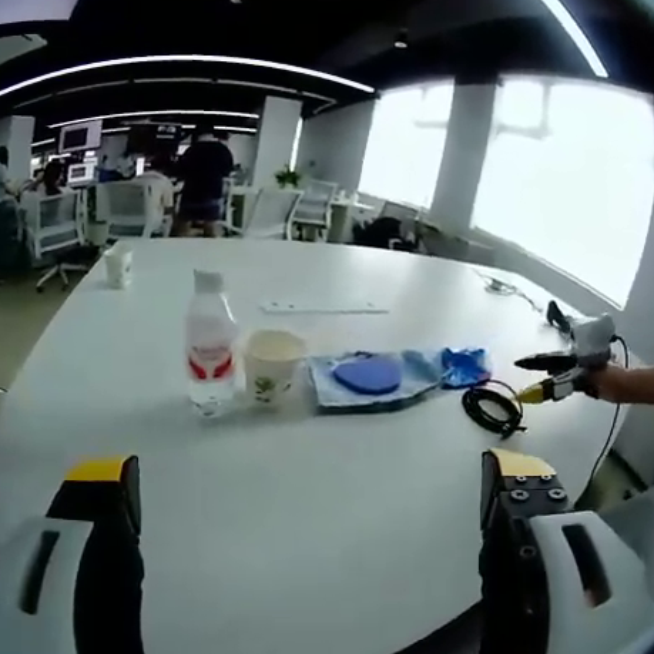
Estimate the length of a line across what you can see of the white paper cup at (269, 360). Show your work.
Actual span ≈ 9.1 cm
Edge pixels: (251, 397), (284, 331)
Apparent span = √((284 − 251)² + (397 − 331)²) = 74 px
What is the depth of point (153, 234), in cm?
226.8
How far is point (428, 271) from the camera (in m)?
1.118
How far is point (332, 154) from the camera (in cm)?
484.3
